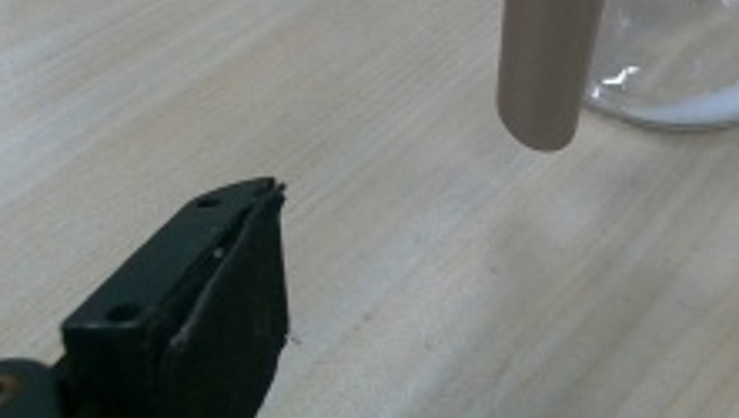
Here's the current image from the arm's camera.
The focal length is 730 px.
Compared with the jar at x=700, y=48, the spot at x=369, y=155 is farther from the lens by 2.8cm.
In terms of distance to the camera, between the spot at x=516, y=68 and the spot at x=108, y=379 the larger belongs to the spot at x=516, y=68.
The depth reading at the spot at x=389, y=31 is 20.0cm.
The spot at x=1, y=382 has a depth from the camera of 7.1cm.
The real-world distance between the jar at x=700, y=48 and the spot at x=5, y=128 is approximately 16.7cm.
